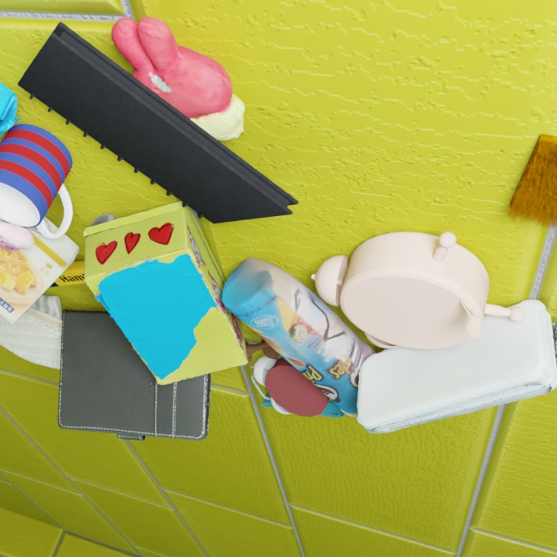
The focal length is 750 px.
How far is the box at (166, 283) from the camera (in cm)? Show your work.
Endpoints: (134, 214), (186, 378)
True size ≈ 19.3 cm
Size in the image = √((186 - 134)² + (378 - 214)²) = 172 px
Distance = focal length · true size / size in the image = 750 · 19.3 / 172 = 84.2 cm
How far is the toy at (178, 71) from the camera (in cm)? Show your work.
Endpoints: (113, 25), (243, 124)
True size ≈ 13.0 cm
Size in the image = √((243 - 113)² + (124 - 25)²) = 163 px
Distance = focal length · true size / size in the image = 750 · 13.0 / 163 = 59.8 cm
